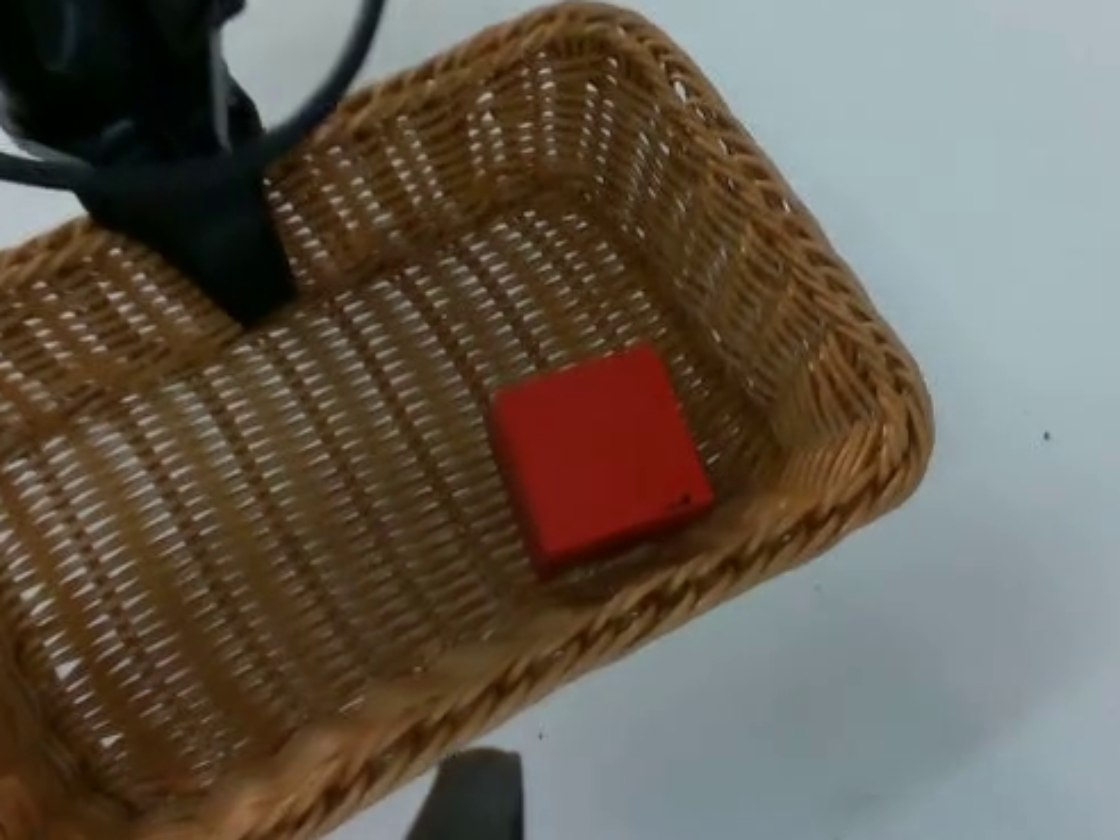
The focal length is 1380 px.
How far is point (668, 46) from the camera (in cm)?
47.5
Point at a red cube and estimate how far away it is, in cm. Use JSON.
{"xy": [602, 465], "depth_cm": 44.1}
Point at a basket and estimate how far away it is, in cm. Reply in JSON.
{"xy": [178, 579], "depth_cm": 48.2}
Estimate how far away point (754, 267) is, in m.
0.462
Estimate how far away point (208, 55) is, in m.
0.377
